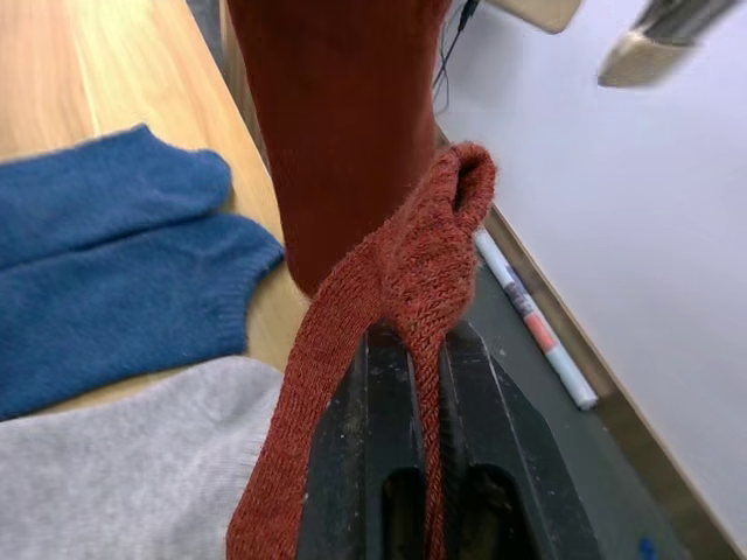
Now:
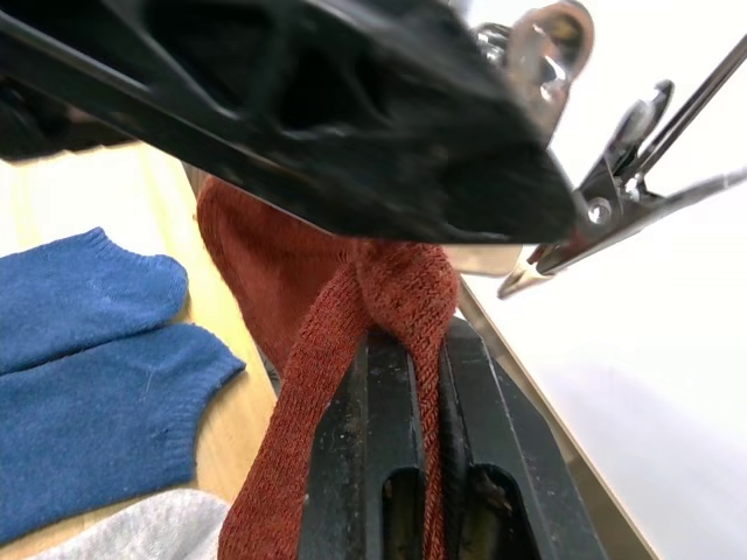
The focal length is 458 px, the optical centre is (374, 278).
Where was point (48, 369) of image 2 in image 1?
[106, 249]
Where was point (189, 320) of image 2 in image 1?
[235, 210]
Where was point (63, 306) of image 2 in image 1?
[115, 196]
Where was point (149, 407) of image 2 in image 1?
[202, 286]
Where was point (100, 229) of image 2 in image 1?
[144, 125]
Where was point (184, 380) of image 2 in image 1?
[233, 264]
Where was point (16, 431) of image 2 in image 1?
[83, 301]
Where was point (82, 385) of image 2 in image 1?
[138, 265]
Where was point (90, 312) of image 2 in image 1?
[140, 201]
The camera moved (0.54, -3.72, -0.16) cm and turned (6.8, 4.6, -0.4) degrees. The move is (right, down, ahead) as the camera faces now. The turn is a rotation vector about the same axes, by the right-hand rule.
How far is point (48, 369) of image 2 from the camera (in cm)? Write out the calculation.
In image 1: (106, 249)
Lens distortion: small
Without the rotation = (106, 249) rotated by (-6.8, -4.6, 0.4) degrees = (54, 301)
Shift in y = 301 - 369 = -68 px
Pixels from centre = 301 - 278 = 23 px
Depth = (focal length * move down - pixels from centre * move ahead) / shift = (458 * (-3.72) - 23 * (-0.16)) / (-68) = (-1703.76 - (-3.68)) / (-68) = -1700.08 / (-68) = 25.0 cm
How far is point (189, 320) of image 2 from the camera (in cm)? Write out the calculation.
In image 1: (235, 210)
Lens distortion: small
Without the rotation = (235, 210) rotated by (-6.8, -4.6, 0.4) degrees = (196, 263)
Shift in y = 263 - 320 = -57 px
Pixels from centre = 263 - 278 = -15 px
Depth = (focal length * move down - pixels from centre * move ahead) / shift = (458 * (-3.72) - (-15) * (-0.16)) / (-57) = (-1703.76 - 2.4) / (-57) = -1706.16 / (-57) = 29.9 cm
